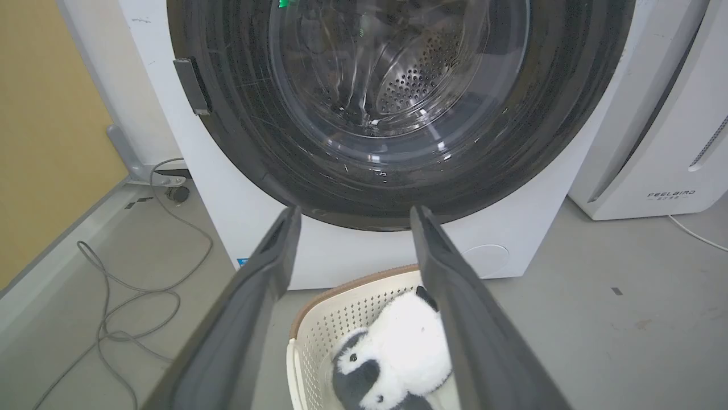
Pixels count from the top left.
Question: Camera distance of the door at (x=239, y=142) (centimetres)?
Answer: 35.1

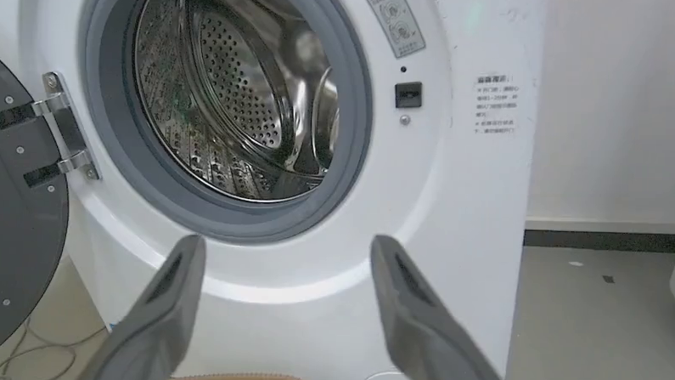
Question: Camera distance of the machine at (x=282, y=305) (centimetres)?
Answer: 51.3

